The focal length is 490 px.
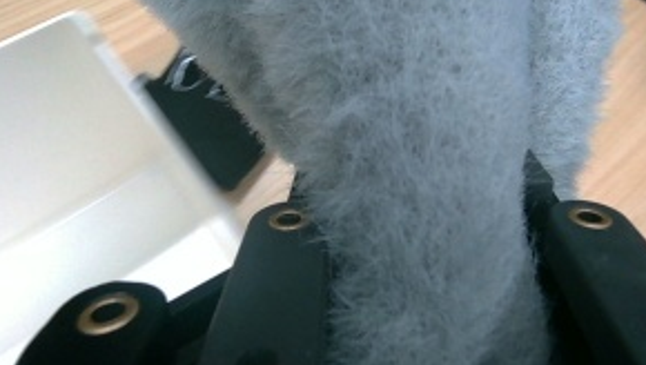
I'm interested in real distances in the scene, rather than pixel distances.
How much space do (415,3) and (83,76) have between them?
19.9 centimetres

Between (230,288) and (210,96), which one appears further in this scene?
(210,96)

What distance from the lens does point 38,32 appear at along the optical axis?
0.644 ft

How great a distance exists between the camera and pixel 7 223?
0.28m

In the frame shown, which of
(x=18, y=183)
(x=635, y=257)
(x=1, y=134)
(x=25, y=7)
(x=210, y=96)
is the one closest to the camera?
(x=635, y=257)

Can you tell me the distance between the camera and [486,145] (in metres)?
0.07

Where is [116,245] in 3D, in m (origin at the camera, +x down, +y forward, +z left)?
(0.038, 0.314, 0.124)

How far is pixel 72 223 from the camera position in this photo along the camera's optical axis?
1.031 feet

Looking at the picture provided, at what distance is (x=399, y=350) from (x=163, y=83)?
1.054ft

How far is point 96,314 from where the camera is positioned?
66 millimetres

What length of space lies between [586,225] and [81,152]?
0.26 metres

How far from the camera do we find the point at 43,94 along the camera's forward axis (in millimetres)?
223

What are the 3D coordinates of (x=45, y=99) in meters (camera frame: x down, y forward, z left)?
(-0.037, 0.225, 0.121)

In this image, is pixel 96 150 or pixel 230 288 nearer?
pixel 230 288

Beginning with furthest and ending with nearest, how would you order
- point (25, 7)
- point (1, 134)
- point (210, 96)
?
point (25, 7) → point (210, 96) → point (1, 134)

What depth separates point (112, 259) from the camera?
31.2 cm

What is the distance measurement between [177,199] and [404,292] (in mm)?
273

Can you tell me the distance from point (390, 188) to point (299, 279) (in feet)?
0.06

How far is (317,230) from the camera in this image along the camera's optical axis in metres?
0.08

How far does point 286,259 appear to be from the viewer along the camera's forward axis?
0.239ft

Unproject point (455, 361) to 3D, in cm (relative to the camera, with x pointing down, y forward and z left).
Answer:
(2.6, 7.0, -1.9)

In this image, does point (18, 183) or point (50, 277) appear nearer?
point (18, 183)

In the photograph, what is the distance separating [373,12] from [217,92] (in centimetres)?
29.4
